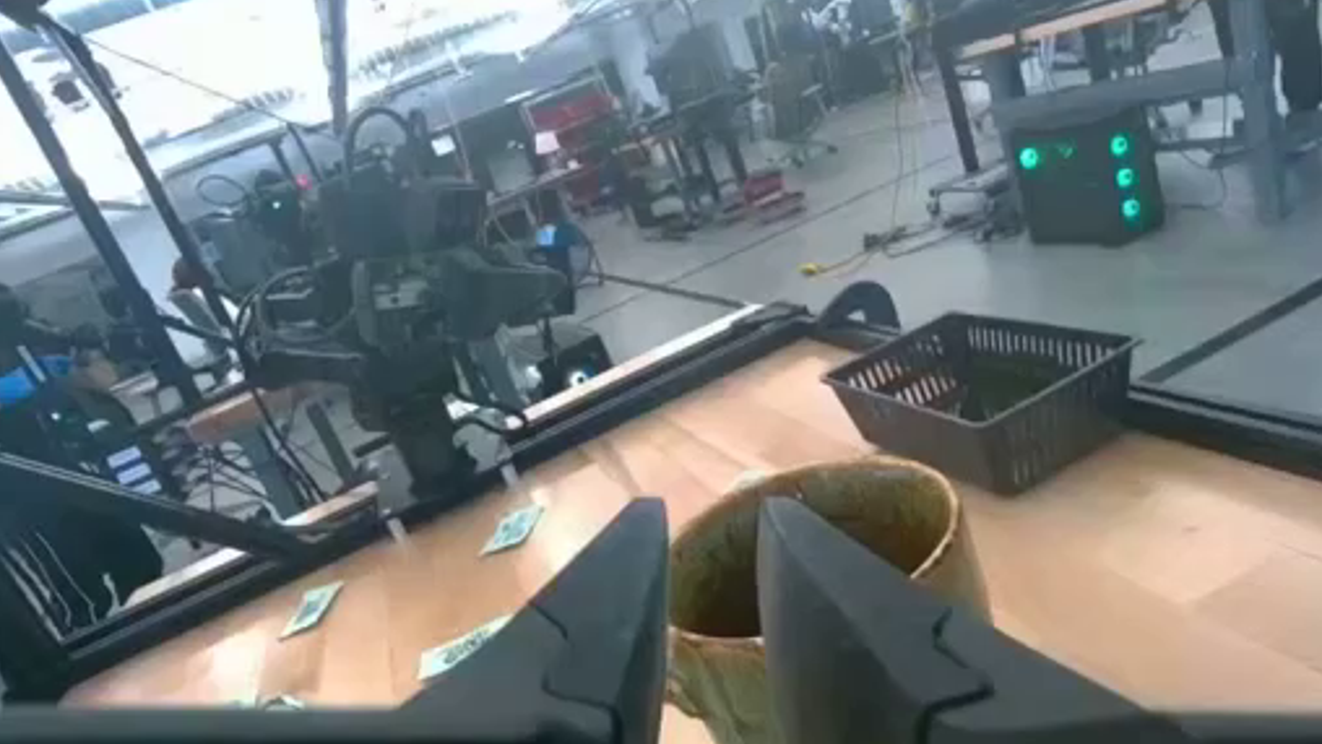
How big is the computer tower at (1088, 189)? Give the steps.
Actual size ≈ 51.0 cm
Edge pixels: (1075, 118), (1098, 244)
Size in the image = √((1098 − 1075)² + (244 − 118)²) = 128 px
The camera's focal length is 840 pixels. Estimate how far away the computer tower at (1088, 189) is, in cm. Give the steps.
Depth = focal length × actual size ÷ size in the image = 840 × 51.0 ÷ 128 = 334.7 cm
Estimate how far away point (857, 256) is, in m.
4.21
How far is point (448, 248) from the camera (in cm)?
60.6
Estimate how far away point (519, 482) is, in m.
0.75
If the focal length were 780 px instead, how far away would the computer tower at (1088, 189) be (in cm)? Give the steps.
Depth = focal length × actual size ÷ size in the image = 780 × 51.0 ÷ 128 = 310.8 cm
